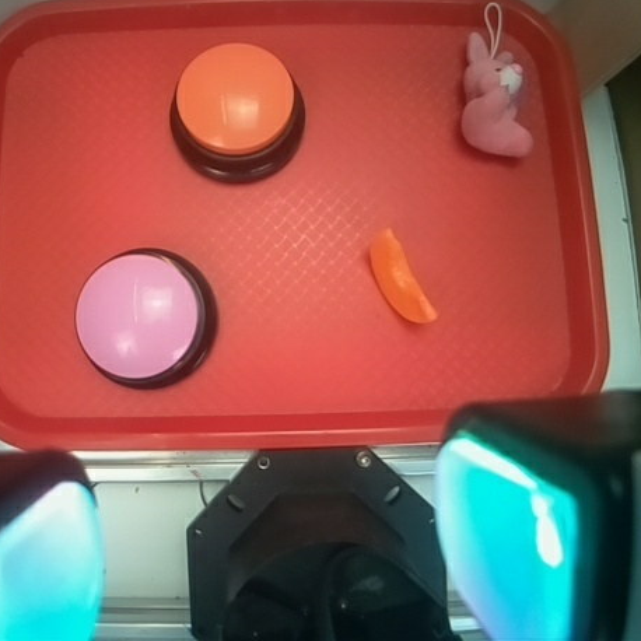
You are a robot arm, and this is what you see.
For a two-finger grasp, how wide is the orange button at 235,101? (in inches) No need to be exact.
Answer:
3 inches.
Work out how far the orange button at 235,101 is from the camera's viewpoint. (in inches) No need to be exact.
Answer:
11 inches.
